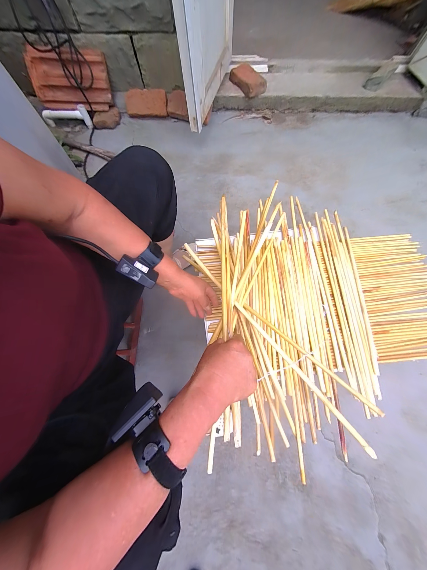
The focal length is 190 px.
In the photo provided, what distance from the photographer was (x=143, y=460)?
0.20m

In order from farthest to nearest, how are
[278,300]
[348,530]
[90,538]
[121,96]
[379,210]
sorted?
[121,96] > [379,210] > [348,530] > [278,300] > [90,538]

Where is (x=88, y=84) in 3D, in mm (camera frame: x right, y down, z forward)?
(-643, -1031, 979)

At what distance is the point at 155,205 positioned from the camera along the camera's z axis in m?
0.47

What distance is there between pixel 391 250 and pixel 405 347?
291mm

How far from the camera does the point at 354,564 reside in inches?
22.65

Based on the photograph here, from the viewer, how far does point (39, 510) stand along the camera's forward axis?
0.21 m

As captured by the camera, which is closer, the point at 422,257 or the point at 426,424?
the point at 422,257

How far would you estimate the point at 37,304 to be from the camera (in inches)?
7.86

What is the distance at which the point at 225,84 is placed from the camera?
1110mm

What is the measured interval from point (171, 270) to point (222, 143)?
3.408 ft

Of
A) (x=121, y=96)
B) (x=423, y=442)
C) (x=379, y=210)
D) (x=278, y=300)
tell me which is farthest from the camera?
(x=121, y=96)

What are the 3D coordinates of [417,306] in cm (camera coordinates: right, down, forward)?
(59.0, 6.1, 55.1)

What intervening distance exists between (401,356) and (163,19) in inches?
62.92

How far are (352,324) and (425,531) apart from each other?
2.360ft

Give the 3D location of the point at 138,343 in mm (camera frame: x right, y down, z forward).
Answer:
(-296, 229, 748)

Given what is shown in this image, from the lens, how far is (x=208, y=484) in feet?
2.07

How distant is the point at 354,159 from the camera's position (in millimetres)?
1036

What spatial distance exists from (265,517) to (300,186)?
133.0 centimetres

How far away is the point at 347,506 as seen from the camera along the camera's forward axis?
605 mm

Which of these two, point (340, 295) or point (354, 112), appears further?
point (354, 112)

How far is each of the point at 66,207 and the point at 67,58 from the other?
1.29 m
